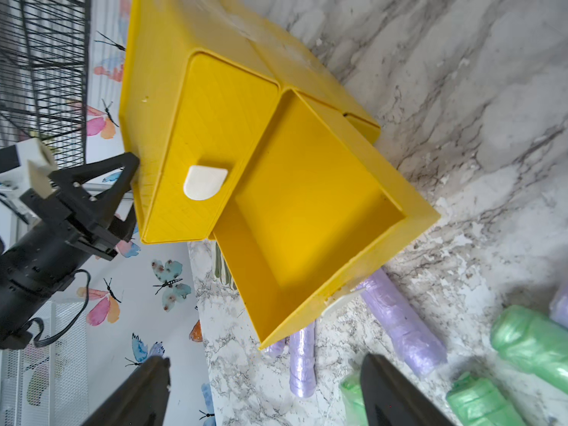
The white tab handle seen at (206,181) — how wide is it in reality? -> 1.3 inches
From where this photo was taken, how far away is the white tab handle seen at (206,181)? -> 8.9 inches
